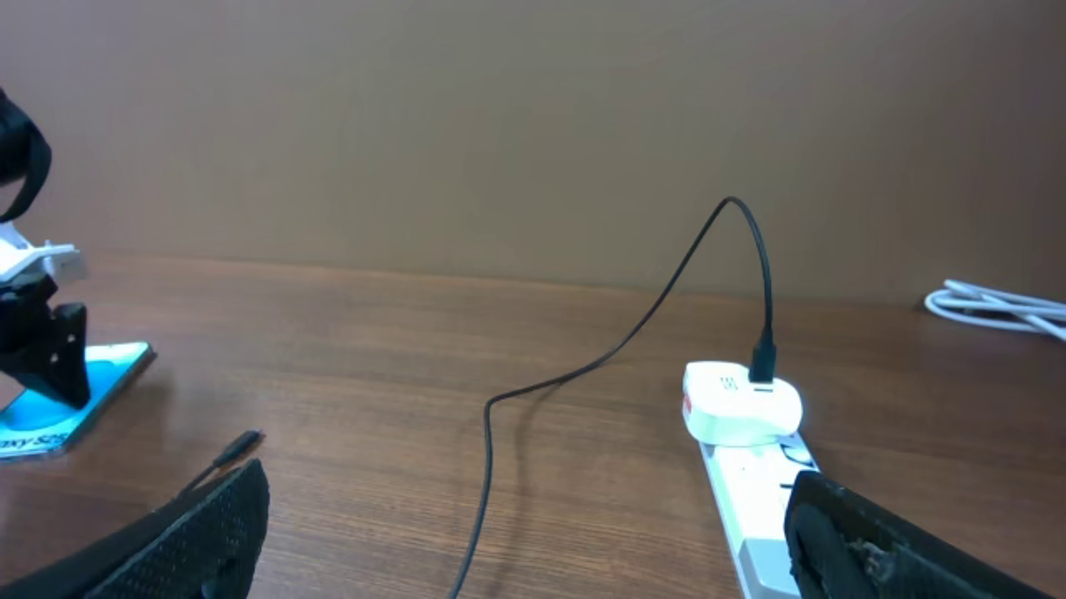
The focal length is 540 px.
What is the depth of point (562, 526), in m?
0.315
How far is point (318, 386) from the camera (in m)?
0.442
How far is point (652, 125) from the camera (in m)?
0.550
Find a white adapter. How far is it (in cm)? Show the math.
Position in the image: (742, 413)
Endpoints: (714, 487), (814, 463)
Span in the image = √((814 - 714)² + (487 - 463)²) = 103 px
Physical span ≈ 6.5 cm
Distance = focal length · physical span / span in the image = 540 · 6.5 / 103 = 34.1 cm
